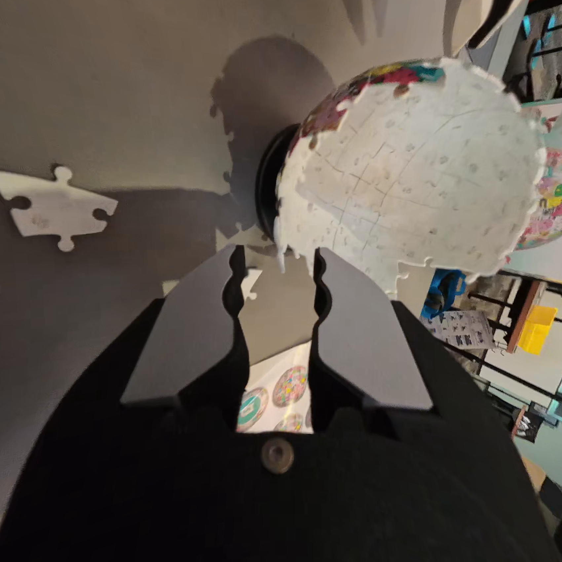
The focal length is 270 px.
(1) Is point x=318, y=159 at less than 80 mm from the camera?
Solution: No
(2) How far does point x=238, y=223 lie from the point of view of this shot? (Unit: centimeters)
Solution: Roughly 17.5 cm from the viewpoint.
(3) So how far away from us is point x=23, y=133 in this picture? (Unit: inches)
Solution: Around 3.9 in.
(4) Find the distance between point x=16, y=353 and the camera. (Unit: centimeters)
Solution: Close to 12.1 cm.
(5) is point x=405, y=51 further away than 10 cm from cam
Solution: Yes
